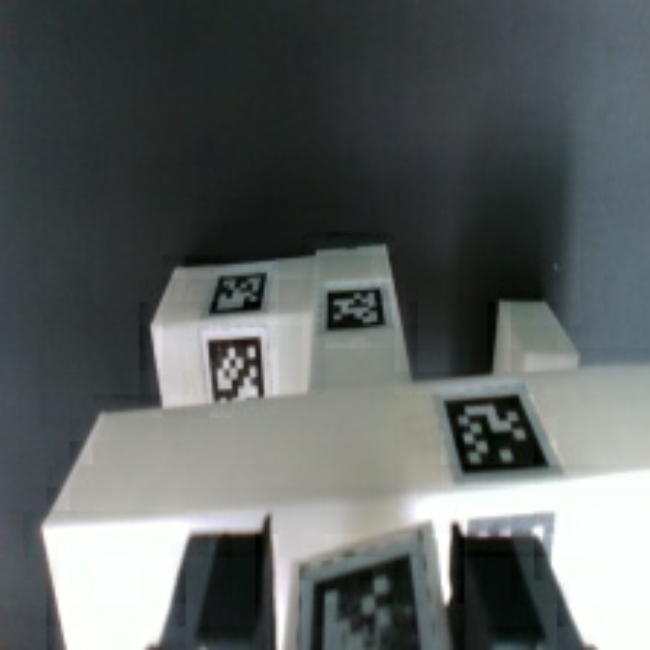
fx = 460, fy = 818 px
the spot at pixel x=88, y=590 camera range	10.8 centimeters.
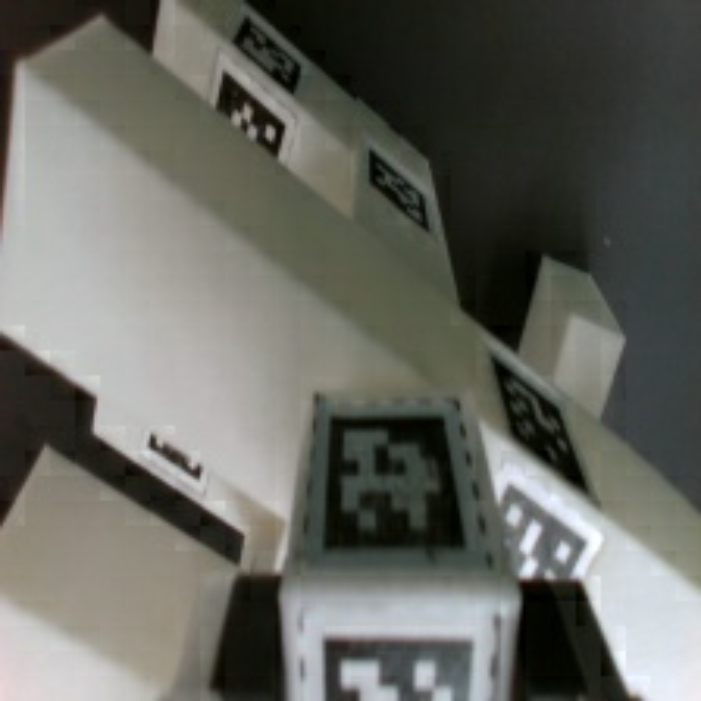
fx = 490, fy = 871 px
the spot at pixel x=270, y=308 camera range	8.9 centimeters.
